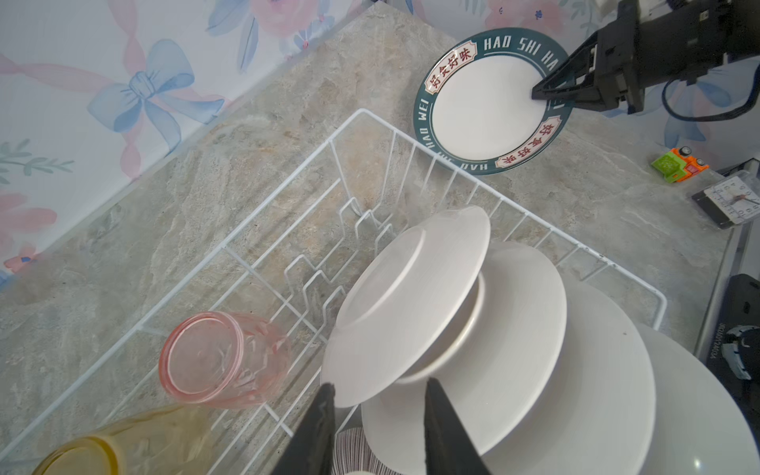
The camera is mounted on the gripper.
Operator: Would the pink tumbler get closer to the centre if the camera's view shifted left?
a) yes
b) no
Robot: a)
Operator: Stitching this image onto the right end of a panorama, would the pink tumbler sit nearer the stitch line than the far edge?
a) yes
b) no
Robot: a)
